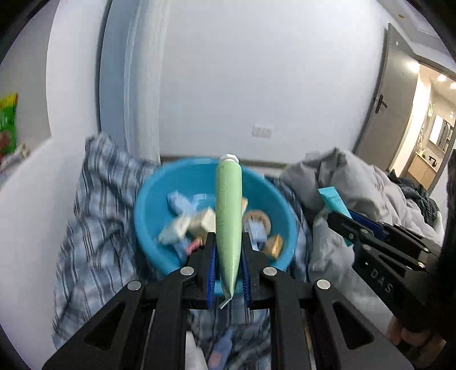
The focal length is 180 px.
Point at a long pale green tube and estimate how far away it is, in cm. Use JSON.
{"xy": [228, 216], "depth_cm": 10.8}
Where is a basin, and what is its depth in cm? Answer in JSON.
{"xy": [160, 193], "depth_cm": 38.1}
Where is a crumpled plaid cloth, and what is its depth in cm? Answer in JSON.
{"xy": [94, 205], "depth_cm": 30.7}
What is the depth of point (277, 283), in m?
0.07
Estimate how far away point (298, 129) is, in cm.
140.4
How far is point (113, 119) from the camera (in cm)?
58.1
